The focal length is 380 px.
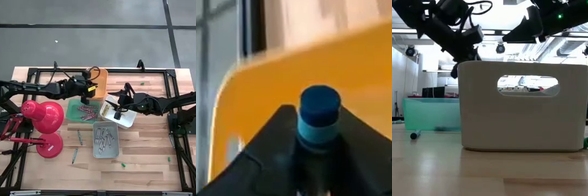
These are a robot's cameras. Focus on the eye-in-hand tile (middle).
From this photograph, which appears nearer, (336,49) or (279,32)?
(336,49)

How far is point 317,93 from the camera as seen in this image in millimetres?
82

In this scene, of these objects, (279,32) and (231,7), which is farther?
(231,7)

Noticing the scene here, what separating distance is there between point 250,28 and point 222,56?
156.3 centimetres

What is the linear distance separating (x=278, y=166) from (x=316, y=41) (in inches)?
6.43

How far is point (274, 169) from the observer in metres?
0.069

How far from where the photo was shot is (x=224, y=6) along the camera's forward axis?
196.9 centimetres

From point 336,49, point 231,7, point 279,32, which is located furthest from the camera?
point 231,7

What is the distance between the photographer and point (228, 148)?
285 mm

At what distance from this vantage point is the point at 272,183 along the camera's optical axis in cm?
6.3

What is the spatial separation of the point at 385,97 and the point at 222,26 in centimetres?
177.7

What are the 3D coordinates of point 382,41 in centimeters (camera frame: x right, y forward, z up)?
(5.0, 21.6, 3.3)

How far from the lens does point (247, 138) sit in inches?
11.58

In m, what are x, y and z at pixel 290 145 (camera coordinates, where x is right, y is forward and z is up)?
(-0.001, 0.079, -0.010)

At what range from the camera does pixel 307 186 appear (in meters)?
0.090

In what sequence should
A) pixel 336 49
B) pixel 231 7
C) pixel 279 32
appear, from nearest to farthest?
pixel 336 49
pixel 279 32
pixel 231 7

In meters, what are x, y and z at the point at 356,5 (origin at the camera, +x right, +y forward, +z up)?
(0.051, 0.310, 0.077)

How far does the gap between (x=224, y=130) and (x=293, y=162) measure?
21.7cm

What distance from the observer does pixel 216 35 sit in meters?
1.973

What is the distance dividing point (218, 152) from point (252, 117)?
0.037 metres

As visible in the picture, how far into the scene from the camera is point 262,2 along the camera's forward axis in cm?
39.3

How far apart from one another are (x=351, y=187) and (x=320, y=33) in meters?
0.269
